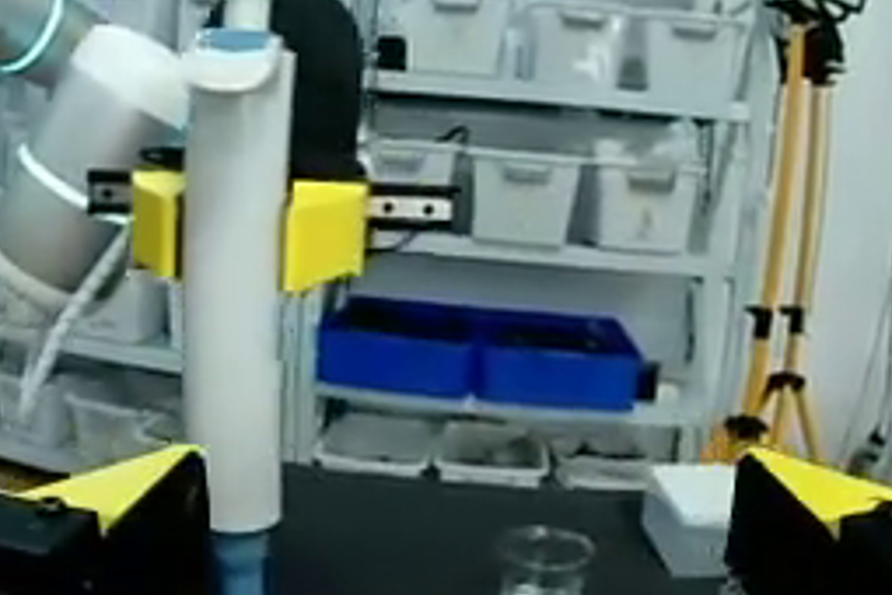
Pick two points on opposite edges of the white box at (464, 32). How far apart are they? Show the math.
True size ≈ 27.8 cm
Opposite edges: (399, 29), (504, 34)
Size in the image = √((504 - 399)² + (34 - 29)²) = 105 px
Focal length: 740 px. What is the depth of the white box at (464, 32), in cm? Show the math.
Depth = focal length · true size / size in the image = 740 · 27.8 / 105 = 195.9 cm
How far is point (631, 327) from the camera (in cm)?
242.8
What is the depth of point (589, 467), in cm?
205.8
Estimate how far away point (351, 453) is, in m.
2.04
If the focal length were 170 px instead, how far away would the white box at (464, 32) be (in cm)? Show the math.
Depth = focal length · true size / size in the image = 170 · 27.8 / 105 = 45.0 cm
